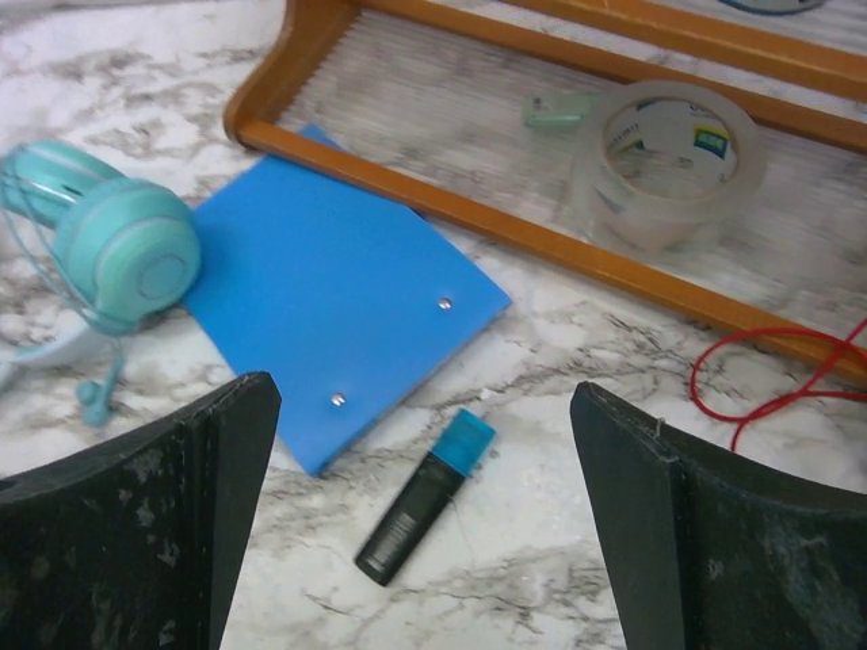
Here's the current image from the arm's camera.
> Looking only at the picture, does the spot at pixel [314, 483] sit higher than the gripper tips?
No.
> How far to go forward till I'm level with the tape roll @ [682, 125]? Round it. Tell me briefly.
About 0.24 m along the axis.
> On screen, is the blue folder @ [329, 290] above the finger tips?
Yes.
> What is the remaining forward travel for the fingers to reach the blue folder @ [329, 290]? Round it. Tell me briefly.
Around 0.16 m forward.
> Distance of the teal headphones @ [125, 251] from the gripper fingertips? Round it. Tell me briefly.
About 0.25 m straight-line.
